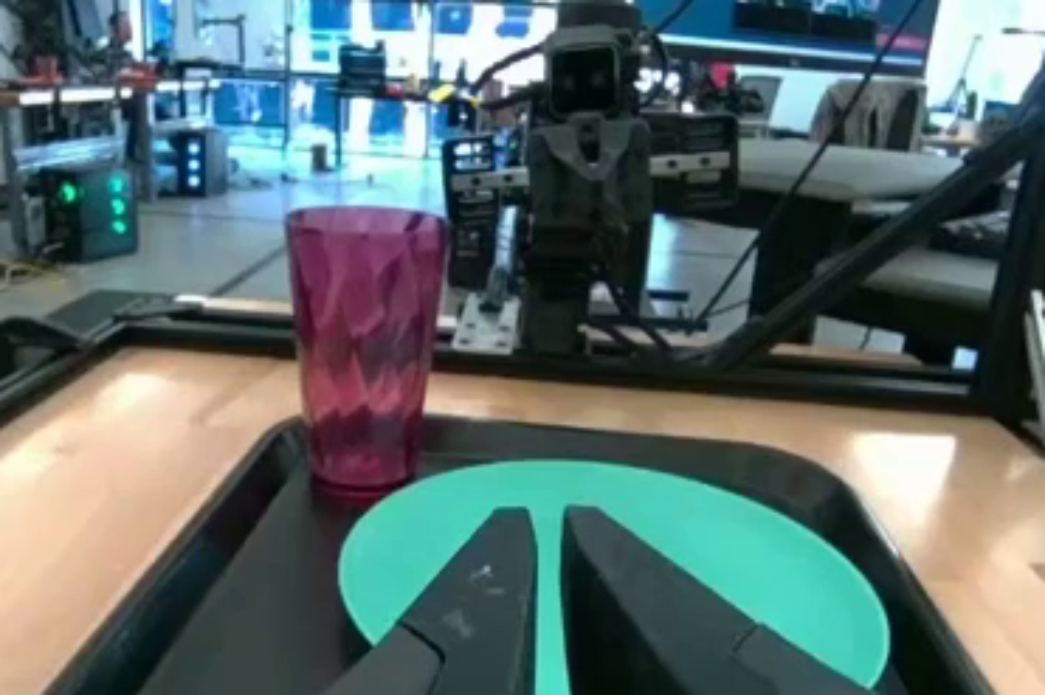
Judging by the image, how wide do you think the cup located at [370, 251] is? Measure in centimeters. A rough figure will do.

roughly 7 centimetres

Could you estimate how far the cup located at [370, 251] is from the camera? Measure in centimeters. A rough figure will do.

roughly 47 centimetres

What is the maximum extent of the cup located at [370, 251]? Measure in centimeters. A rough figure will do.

roughly 16 centimetres

